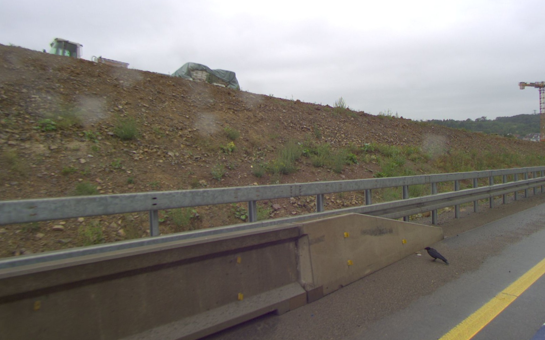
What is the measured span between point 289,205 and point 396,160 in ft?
28.9

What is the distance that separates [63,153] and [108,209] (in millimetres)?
1894

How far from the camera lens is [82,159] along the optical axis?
786 centimetres

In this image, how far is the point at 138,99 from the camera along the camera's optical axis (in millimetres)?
11676

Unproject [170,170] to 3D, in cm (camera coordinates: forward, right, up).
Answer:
(886, -264, 0)

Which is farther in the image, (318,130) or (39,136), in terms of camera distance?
(318,130)

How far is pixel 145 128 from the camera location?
34.0ft

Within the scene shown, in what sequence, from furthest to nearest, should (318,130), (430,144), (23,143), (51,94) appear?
(430,144), (318,130), (51,94), (23,143)

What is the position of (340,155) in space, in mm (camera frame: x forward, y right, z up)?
(14020, 2840, 602)

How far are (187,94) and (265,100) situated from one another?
4639mm

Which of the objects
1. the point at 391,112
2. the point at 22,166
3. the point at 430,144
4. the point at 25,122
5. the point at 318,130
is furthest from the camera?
the point at 391,112

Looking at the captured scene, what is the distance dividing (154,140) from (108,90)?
9.78ft

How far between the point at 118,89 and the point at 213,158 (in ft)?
13.8

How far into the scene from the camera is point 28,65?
10.7 m

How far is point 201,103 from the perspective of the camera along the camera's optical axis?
538 inches

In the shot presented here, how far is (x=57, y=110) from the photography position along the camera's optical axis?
30.8ft

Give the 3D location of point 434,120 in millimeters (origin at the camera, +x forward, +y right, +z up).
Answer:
(29237, 14275, 4223)

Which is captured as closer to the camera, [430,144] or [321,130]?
[321,130]

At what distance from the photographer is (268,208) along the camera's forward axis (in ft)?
28.0

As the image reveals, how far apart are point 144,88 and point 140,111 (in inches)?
70.9

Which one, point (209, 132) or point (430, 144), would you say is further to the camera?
point (430, 144)

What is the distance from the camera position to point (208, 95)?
47.9ft

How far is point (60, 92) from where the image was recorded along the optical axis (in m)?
10.1
